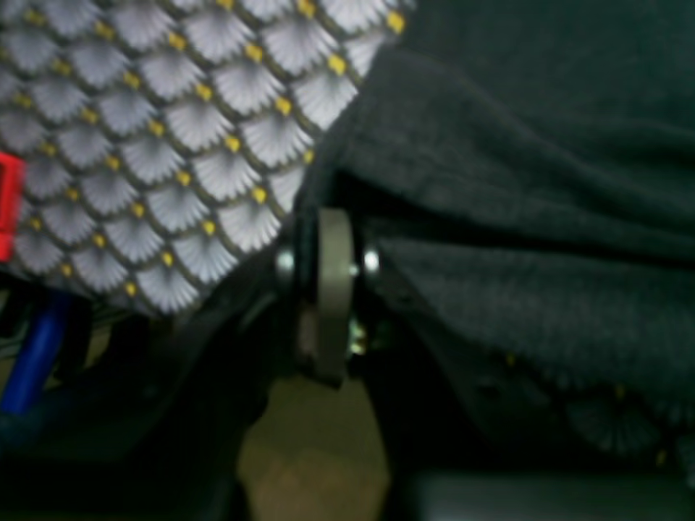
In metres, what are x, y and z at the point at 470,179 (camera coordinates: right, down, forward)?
(0.044, -0.029, 0.146)

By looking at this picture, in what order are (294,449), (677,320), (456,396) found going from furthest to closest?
(294,449) → (677,320) → (456,396)

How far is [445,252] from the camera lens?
0.15 meters

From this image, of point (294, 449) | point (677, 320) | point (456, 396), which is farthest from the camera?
point (294, 449)

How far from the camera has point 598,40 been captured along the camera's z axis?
147mm

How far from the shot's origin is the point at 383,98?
5.80 inches

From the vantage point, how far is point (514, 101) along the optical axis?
0.15 metres

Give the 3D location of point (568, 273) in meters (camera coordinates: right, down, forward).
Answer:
(0.077, 0.005, 0.144)

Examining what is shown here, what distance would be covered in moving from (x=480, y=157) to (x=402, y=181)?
2.9 cm

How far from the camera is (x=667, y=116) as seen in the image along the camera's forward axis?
14.4 cm

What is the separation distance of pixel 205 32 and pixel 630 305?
0.20m

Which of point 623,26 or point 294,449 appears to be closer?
point 623,26

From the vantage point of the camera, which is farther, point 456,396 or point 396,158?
point 396,158

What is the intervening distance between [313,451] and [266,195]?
918 millimetres

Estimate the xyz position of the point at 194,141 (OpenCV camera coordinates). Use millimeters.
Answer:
(-71, -55, 178)

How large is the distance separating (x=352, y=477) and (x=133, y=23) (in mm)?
992

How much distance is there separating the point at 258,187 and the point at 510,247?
4.20 inches

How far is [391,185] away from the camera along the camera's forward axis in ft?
0.47

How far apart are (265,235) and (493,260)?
9.5 cm

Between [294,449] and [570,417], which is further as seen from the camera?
[294,449]

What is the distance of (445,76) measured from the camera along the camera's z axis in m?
0.15

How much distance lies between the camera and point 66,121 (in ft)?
0.61

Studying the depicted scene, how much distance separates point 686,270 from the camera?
142 millimetres
